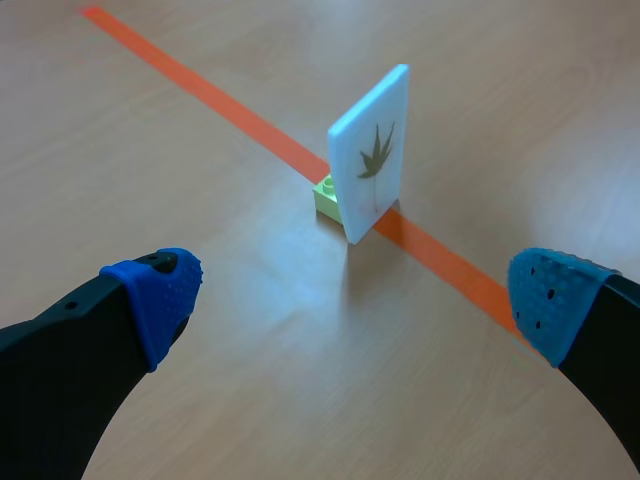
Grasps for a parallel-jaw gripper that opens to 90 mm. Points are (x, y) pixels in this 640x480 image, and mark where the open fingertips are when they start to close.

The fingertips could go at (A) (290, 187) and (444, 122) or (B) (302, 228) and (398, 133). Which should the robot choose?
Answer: A

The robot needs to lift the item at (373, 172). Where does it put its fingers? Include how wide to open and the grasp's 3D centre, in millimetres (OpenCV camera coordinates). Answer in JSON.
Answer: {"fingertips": [[325, 197], [411, 109]], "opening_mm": 74, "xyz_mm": [24, -49, 197]}

